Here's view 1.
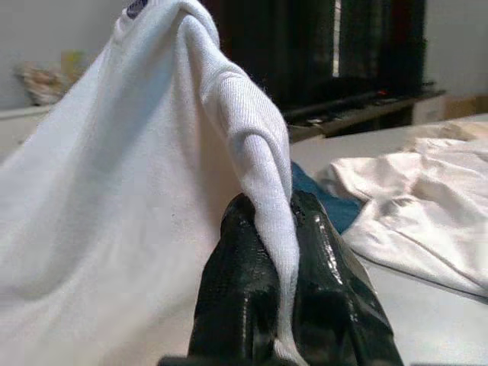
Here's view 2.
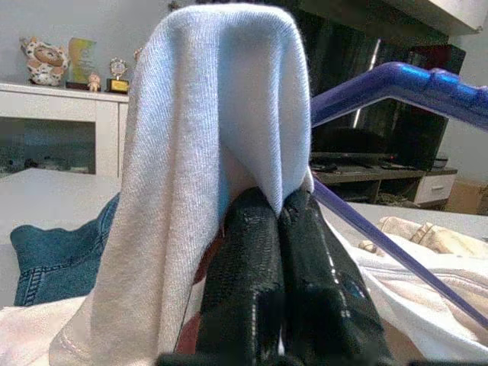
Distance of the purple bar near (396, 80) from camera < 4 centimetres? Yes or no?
No
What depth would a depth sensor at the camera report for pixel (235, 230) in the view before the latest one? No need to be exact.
About 7 centimetres
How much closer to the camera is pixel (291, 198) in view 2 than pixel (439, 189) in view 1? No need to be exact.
28 centimetres
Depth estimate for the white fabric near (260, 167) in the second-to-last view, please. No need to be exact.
About 7 centimetres
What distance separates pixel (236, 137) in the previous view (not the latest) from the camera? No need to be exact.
About 7 centimetres
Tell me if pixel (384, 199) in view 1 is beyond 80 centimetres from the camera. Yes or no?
No
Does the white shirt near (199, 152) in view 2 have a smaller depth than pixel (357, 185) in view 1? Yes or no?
Yes
